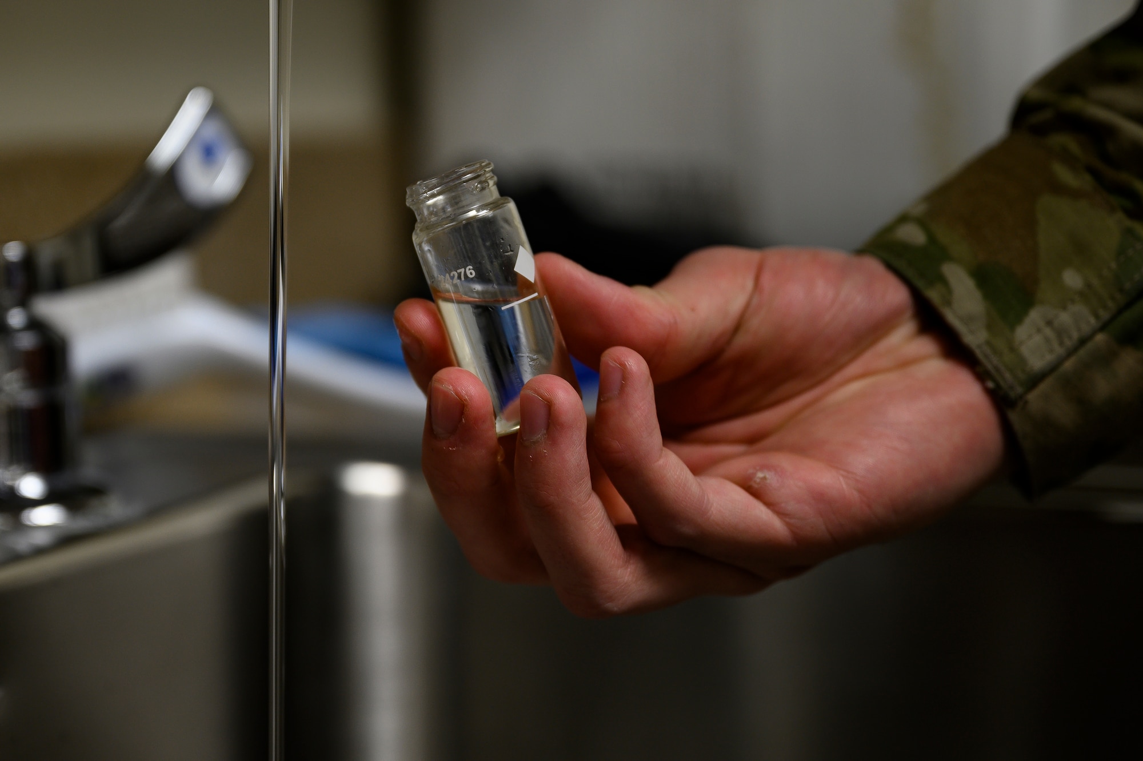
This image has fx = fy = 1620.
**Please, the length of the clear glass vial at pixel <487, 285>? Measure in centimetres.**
~5.9 cm

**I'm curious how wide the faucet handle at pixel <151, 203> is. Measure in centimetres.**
~2.3 cm

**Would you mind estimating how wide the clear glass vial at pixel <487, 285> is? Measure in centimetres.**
~2.3 cm

